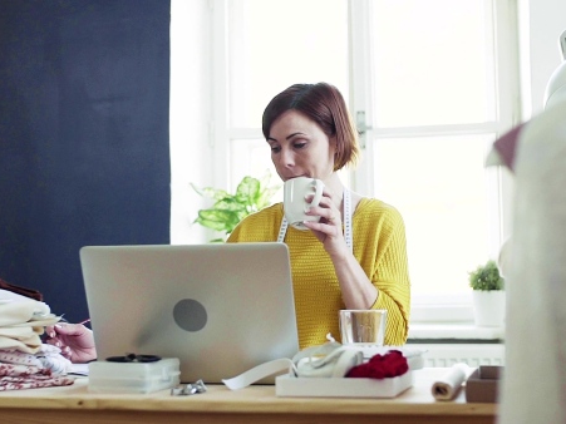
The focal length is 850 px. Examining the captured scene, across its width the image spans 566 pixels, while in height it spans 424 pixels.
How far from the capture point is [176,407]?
1.26 meters

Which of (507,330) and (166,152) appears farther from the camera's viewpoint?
(166,152)

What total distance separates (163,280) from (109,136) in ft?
6.50

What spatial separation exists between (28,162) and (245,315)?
7.12ft

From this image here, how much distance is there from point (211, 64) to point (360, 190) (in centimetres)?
87

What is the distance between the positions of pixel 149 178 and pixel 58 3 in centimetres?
82

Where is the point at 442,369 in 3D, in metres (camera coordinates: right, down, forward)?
(0.32, 0.31, 1.69)

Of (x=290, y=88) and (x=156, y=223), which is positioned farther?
(x=156, y=223)

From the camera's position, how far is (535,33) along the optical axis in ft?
10.7

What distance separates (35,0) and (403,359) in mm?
2643

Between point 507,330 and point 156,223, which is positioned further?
point 156,223

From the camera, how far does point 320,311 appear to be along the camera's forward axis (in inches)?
84.6

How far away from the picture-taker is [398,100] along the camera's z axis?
12.0 feet

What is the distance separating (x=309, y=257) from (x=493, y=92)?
1714mm

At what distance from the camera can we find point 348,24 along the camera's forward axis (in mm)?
3686

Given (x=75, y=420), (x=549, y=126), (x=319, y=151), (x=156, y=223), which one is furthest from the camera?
(x=156, y=223)

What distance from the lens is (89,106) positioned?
334 cm

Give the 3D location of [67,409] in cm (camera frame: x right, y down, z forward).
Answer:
(-34, 31, 132)

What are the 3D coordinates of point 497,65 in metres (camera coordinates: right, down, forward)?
(0.90, -0.61, 3.58)

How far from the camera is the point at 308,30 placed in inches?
148

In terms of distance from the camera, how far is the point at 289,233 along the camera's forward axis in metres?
2.32

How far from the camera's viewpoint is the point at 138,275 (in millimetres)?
1447

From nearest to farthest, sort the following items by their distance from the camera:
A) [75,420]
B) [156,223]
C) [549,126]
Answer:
[549,126], [75,420], [156,223]
